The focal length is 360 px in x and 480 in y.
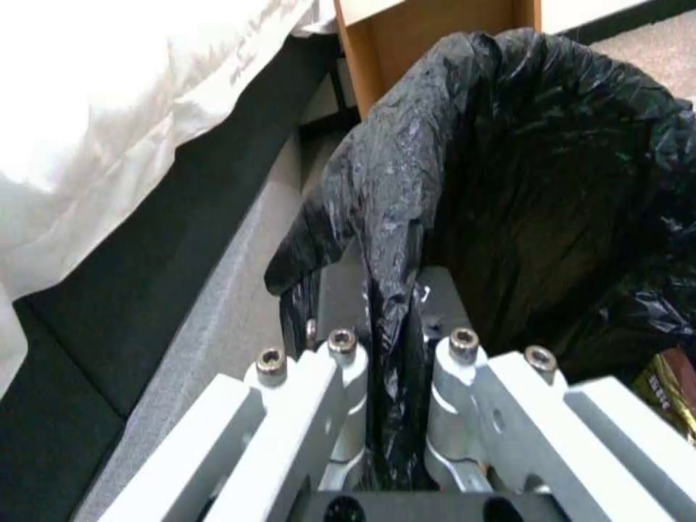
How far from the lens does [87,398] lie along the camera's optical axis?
0.278 meters

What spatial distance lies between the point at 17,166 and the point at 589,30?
121.7 cm

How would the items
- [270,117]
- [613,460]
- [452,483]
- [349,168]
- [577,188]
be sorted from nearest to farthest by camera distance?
[613,460] → [452,483] → [349,168] → [577,188] → [270,117]

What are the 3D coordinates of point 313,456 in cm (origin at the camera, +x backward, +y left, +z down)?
(-7.0, 0.7, 2.9)

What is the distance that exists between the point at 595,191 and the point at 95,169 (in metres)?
0.317

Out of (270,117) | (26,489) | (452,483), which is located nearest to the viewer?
(452,483)

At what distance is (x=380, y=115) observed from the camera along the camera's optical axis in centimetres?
14.1

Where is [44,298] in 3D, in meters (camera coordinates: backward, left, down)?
(-0.259, 0.223, 0.021)

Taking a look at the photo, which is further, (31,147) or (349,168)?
(31,147)

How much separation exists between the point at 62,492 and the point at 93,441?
3.0cm

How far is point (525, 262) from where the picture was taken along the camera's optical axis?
0.205 metres

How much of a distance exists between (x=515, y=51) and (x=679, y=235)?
125 mm

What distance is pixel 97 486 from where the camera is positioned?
27.8cm

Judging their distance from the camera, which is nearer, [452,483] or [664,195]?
[452,483]

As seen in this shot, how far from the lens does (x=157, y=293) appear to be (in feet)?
1.157

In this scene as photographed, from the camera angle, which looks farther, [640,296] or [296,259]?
[640,296]

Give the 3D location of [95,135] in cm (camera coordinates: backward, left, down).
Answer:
(-23.9, 17.0, -6.3)

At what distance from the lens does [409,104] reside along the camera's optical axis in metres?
0.132

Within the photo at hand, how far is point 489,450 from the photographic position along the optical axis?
3.14 inches

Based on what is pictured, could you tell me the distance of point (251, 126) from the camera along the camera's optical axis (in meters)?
0.542

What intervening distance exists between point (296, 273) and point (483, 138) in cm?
10.0

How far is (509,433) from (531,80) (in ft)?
0.431

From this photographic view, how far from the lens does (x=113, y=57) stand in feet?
0.852
